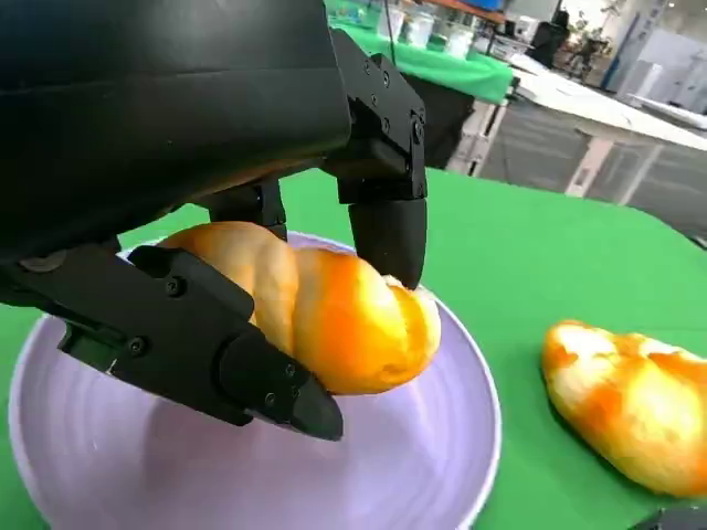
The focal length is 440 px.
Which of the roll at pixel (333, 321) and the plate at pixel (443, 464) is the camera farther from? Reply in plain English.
The plate is the more distant one.
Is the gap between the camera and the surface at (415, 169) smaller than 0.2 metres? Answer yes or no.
yes
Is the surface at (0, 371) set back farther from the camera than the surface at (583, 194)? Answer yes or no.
no
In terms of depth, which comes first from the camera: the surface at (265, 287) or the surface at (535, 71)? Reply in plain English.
Going with the surface at (265, 287).
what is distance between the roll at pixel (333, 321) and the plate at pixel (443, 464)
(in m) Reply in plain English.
~0.109 metres
